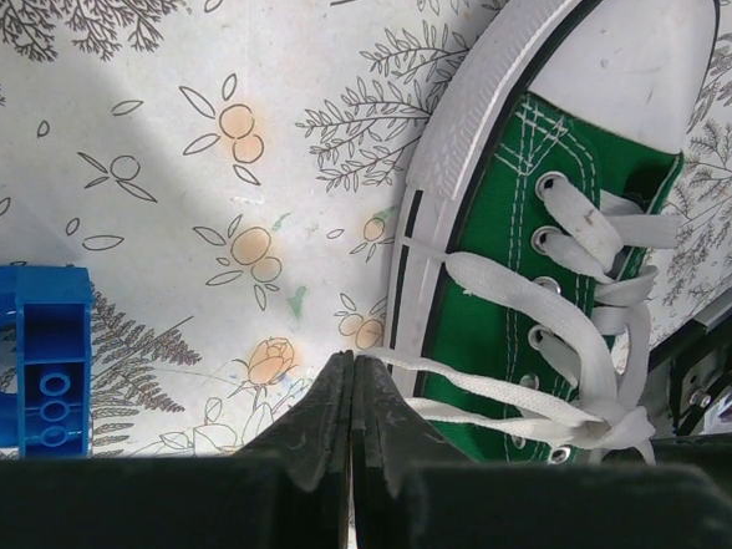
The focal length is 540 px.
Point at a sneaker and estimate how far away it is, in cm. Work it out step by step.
Location: (549, 159)
Opposite edges: (404, 199), (674, 240)
Span in pixels = √((674 - 404)² + (240 - 199)²) = 273 px
True span ≈ 8.5 cm
Depth = focal length · true span / span in pixels = 540 · 8.5 / 273 = 16.8 cm
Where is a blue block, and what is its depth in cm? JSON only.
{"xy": [32, 296], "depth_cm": 12.4}
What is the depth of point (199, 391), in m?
0.178
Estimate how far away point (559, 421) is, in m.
0.164
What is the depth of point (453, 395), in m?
0.194
